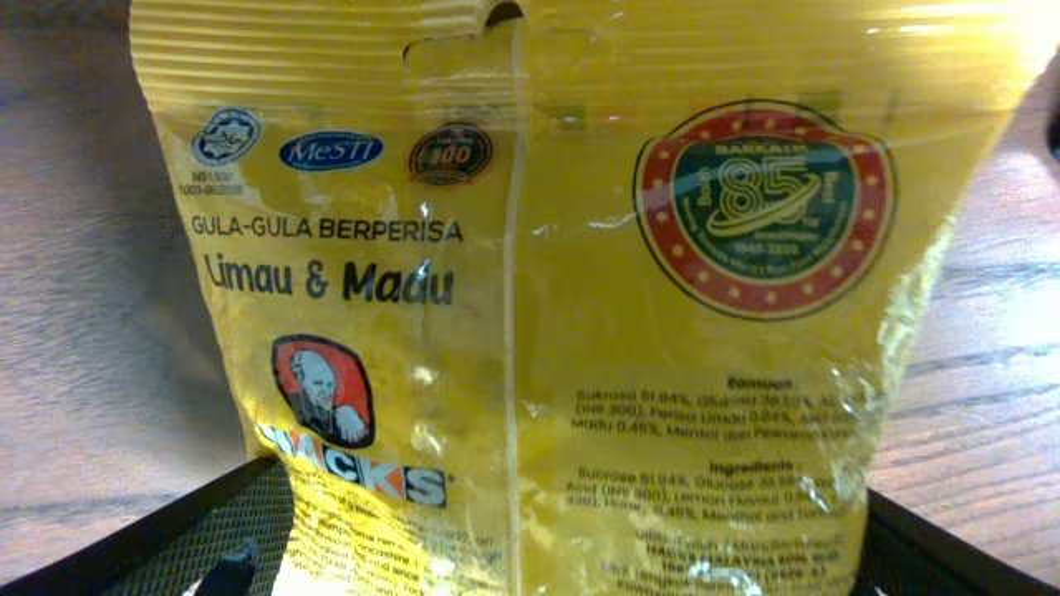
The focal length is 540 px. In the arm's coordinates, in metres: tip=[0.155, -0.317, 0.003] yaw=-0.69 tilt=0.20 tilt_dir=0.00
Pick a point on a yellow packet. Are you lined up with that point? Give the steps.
Yellow packet: at (568, 224)
Where the gripper would land: (518, 441)
Offset right in the picture ≈ 0.003 m
Offset up in the picture ≈ 0.050 m
Picture right, in the arm's axes = (cos(yaw), sin(yaw)) = (cos(-0.69), sin(-0.69)) = (0.771, -0.637)
Picture up, in the arm's axes = (-sin(yaw), cos(yaw)) = (0.637, 0.771)
Move = offset right × picture right + offset up × picture up = 0.003 × (0.771, -0.637) + 0.050 × (0.637, 0.771) = (0.034, 0.037) m
Goal = tip + move = (0.155, -0.317) + (0.034, 0.037) = (0.189, -0.280) m
Length of the move = √(0.034² + 0.037²) = 0.050 m
Lined up (within 0.02 m)? 0.050 ≥ 0.02, so no
